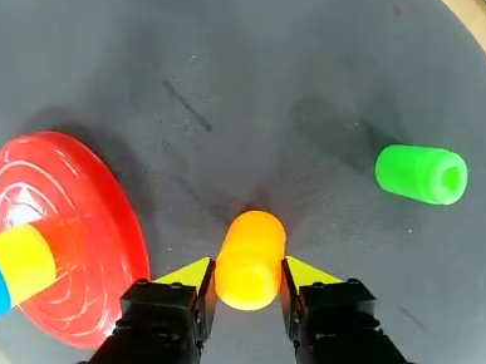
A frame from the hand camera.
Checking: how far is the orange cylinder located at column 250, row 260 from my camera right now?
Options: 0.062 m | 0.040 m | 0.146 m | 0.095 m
0.095 m
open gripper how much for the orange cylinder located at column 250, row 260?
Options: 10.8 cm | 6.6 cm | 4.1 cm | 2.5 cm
2.5 cm
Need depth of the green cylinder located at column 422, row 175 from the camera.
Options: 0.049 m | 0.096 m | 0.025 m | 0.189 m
0.096 m
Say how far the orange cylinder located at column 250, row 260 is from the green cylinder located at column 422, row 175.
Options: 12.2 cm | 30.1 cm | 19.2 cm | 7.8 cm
7.8 cm
